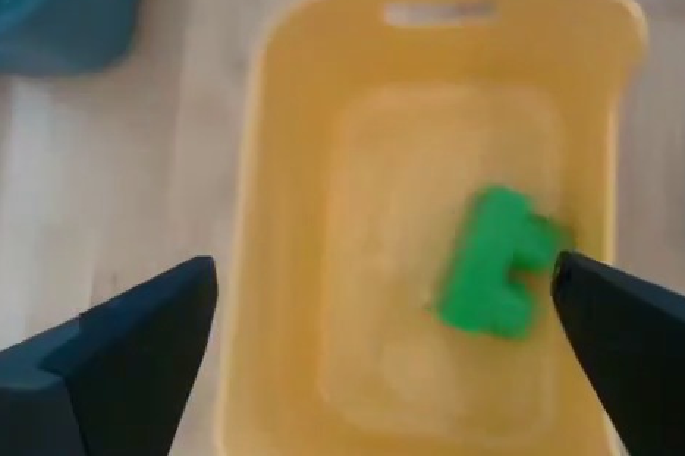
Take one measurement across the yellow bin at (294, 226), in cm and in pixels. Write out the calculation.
Physical size ≈ 14.3 cm
Edges: (239, 201), (614, 229)
Size in the image = √((614 − 239)² + (229 − 201)²) = 376 px
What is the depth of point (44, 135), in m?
0.323
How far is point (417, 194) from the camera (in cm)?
25.1
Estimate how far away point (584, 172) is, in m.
0.211
